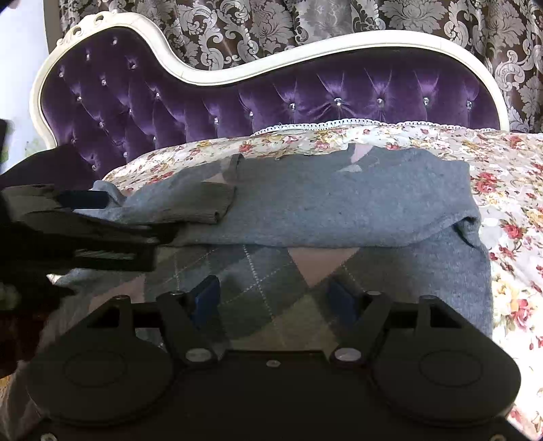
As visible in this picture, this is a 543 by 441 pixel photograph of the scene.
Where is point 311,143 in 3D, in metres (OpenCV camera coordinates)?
(0.055, -0.122, 0.373)

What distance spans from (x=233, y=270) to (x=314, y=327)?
76mm

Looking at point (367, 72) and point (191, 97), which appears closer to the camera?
point (367, 72)

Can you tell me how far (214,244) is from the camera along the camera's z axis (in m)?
0.212

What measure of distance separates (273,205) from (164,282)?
0.123 metres

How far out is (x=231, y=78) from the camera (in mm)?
512

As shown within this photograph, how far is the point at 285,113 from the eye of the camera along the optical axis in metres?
0.491

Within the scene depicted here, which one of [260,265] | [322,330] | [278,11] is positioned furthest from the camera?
[278,11]

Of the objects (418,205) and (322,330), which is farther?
(418,205)

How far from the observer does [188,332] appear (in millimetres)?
65

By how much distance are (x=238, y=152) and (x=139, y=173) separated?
0.768ft

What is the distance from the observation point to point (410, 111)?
403 mm

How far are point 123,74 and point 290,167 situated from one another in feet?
1.884

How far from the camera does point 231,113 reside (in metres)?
0.532

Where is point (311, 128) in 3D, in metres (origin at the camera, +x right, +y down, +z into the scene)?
(0.067, -0.182, 0.458)

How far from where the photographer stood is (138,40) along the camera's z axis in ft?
1.566

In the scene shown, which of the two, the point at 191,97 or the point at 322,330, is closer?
the point at 322,330

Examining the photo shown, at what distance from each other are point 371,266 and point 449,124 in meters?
0.424

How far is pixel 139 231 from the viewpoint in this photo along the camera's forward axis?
0.450 feet

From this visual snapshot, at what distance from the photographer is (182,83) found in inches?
21.14

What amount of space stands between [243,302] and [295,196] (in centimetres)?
12.6

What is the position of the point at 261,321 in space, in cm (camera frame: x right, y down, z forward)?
(-0.9, 5.8, 14.1)

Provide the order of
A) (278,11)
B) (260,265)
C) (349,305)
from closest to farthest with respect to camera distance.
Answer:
(349,305) < (260,265) < (278,11)
